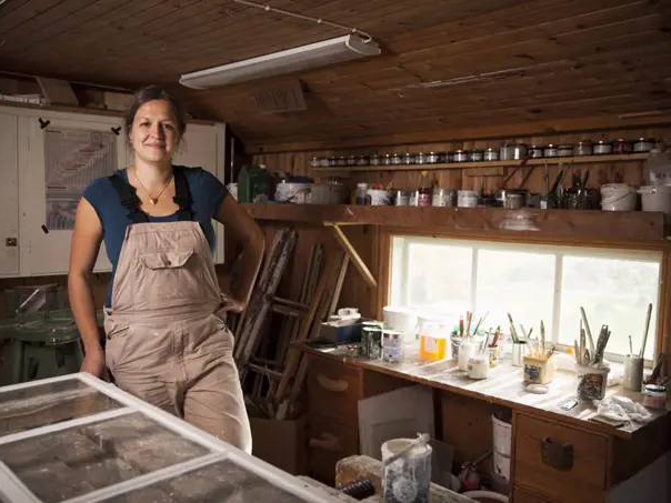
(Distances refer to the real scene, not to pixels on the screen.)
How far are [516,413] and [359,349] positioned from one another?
1.03 metres

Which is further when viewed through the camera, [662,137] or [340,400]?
[340,400]

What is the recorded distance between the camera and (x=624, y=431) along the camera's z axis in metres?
2.39

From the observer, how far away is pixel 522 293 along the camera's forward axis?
11.4ft

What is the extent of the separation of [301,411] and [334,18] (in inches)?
88.7

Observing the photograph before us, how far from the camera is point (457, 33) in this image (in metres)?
2.66

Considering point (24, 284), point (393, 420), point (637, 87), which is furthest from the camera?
point (24, 284)

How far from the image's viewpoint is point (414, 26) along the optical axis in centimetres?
268

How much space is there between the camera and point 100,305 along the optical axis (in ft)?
14.0

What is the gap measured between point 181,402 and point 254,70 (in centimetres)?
183

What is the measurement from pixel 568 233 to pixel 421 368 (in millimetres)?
1002

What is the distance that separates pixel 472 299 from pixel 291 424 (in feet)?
4.03

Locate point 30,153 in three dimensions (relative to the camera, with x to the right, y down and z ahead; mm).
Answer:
(-1720, -551, 3759)

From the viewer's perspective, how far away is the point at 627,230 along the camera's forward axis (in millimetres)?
2498

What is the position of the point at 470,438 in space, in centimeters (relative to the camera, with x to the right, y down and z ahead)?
(72, 100, 356)

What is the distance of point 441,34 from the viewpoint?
2.70m

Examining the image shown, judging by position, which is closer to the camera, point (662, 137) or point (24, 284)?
point (662, 137)

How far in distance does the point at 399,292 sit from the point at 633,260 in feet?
4.56

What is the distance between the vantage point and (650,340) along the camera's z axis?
304cm

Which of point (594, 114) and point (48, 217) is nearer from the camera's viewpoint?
point (594, 114)

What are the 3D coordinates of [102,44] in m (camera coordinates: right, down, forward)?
(-1.15, -1.02, 3.28)

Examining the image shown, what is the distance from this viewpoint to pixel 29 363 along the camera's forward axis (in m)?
3.25

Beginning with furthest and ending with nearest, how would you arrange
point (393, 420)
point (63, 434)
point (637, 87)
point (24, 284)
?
point (24, 284) > point (393, 420) > point (637, 87) > point (63, 434)
